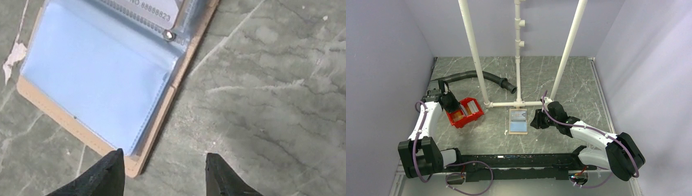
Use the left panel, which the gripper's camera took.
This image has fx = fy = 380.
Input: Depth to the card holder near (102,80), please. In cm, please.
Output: about 20.6cm
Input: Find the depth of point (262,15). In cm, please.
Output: about 17.1cm
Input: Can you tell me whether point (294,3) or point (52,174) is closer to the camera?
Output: point (294,3)
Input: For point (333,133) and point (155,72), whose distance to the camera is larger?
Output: point (155,72)
